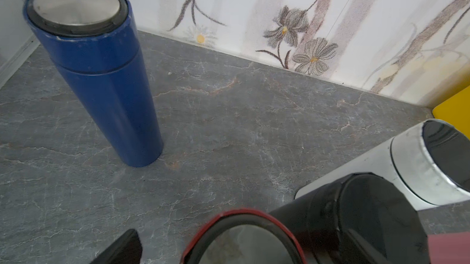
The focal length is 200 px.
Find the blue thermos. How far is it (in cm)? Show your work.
Position in the image: (100, 75)
Edges: (72, 90), (140, 46)
Apparent size = √((140 − 72)² + (90 − 46)²) = 81 px
Real size ≈ 6.1 cm
Depth = focal length × real size / apparent size = 200 × 6.1 / 81 = 15.1 cm
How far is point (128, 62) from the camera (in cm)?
16.0
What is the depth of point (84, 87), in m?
0.154
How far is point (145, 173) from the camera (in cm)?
29.8
